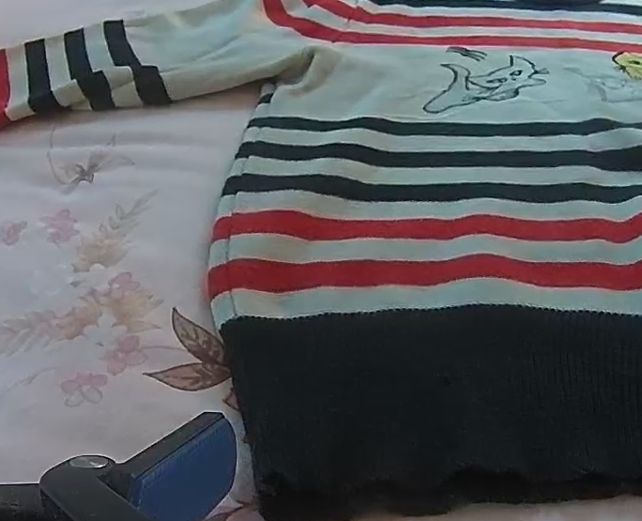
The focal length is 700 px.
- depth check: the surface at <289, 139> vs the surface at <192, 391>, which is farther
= surface at <289, 139>
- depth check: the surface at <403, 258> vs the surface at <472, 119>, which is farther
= surface at <472, 119>
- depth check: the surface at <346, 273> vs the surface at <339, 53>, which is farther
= surface at <339, 53>
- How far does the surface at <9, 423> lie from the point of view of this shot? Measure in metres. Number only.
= 0.272
